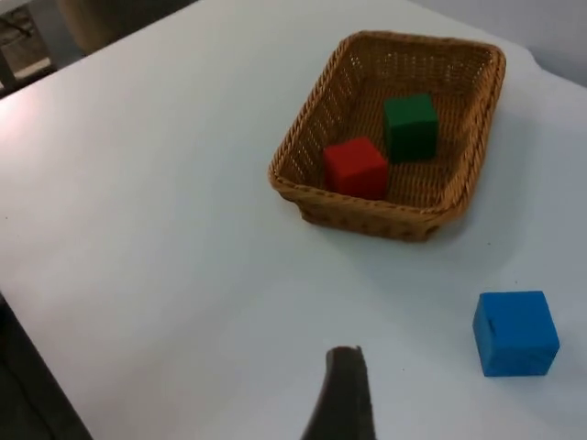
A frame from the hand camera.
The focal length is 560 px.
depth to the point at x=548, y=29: 0.709 m.
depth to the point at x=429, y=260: 0.541 m.
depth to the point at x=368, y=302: 0.518 m.
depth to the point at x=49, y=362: 0.513 m.
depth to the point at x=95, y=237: 0.608 m.
